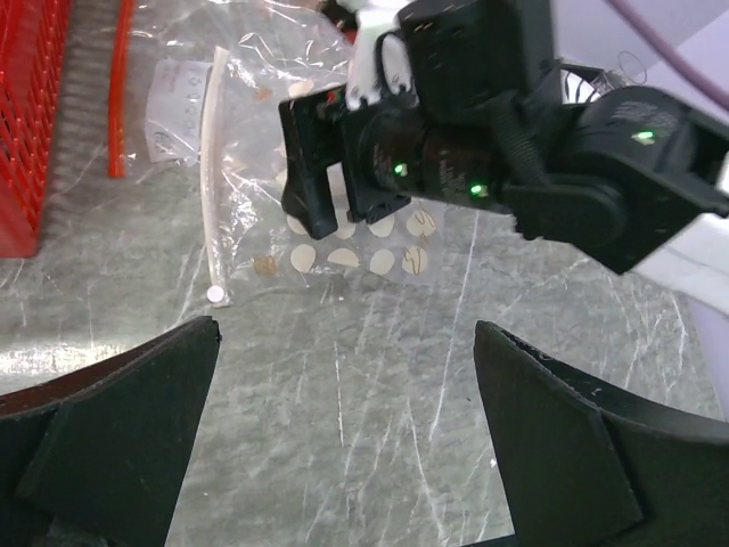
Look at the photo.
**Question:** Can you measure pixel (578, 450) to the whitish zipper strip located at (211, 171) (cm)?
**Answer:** 44.9 cm

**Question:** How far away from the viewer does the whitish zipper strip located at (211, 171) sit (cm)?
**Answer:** 45.8 cm

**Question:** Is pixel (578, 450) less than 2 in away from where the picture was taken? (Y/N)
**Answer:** N

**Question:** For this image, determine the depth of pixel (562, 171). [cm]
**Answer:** 20.6 cm

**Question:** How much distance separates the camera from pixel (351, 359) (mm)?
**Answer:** 459 mm

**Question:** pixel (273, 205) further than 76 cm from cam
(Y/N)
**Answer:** N

